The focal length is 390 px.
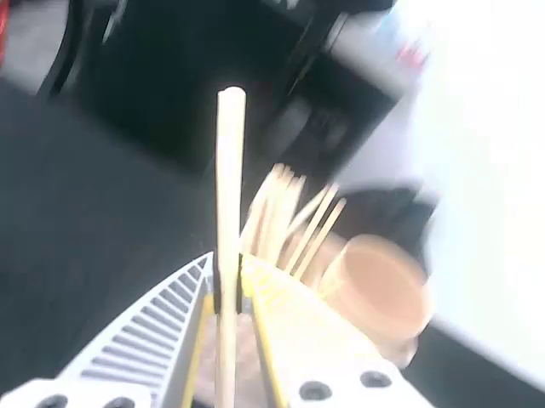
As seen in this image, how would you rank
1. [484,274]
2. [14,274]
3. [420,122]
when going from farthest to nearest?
[420,122] > [484,274] > [14,274]

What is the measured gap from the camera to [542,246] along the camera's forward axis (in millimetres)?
826

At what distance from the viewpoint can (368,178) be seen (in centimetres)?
128.0

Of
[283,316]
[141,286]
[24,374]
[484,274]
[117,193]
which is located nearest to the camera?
[283,316]

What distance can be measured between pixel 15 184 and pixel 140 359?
0.410 meters

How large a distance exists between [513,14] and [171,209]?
1.005 metres

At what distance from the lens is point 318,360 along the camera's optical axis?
8.1 centimetres

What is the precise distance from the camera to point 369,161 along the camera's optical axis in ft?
4.226

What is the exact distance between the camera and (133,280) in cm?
39.9

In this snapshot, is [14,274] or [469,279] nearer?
[14,274]

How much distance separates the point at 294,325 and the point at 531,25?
1139 mm

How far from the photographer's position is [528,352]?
2.649 feet

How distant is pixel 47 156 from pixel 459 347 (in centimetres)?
60.3

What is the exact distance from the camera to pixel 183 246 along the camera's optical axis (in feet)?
1.505

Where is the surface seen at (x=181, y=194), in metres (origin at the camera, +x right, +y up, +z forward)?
(-0.108, 0.007, 0.516)

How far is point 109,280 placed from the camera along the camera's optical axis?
1.268ft

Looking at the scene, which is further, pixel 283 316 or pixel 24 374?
pixel 24 374

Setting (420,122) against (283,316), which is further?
(420,122)

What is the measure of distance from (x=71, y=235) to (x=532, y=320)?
89.6 centimetres

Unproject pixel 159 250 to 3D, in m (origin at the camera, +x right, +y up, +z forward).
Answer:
(-0.117, -0.058, 0.438)

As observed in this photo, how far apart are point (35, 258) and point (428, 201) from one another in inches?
38.70

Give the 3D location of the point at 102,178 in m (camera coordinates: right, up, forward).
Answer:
(-0.195, 0.025, 0.472)

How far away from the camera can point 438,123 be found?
43.56 inches
